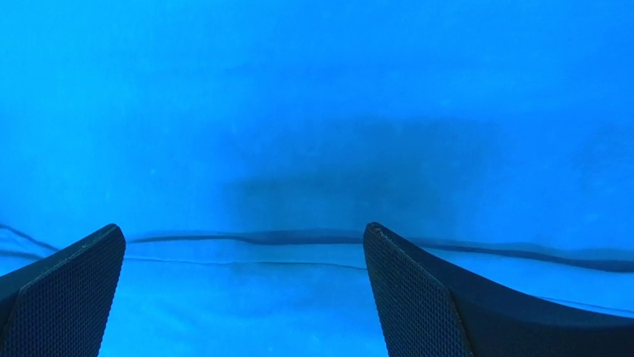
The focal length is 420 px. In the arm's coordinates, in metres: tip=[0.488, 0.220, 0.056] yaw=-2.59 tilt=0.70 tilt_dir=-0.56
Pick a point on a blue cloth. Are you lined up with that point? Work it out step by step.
Blue cloth: at (259, 89)
Going straight down, the gripper lands at: (276, 203)
Gap right in the picture ≈ -0.006 m
Gap up in the picture ≈ 0.049 m
Picture right, in the arm's axes = (cos(yaw), sin(yaw)) = (cos(-2.59), sin(-2.59)) = (-0.852, -0.524)
Picture up, in the arm's axes = (-sin(yaw), cos(yaw)) = (0.524, -0.852)
Move = gap right × picture right + gap up × picture up = -0.006 × (-0.852, -0.524) + 0.049 × (0.524, -0.852) = (0.031, -0.039) m
Target = tip + move = (0.488, 0.220) + (0.031, -0.039) = (0.519, 0.181) m
Length of the move = √(0.031² + (-0.039)²) = 0.050 m
Lined up (within 0.02 m)? 0.050 ≥ 0.02, so no
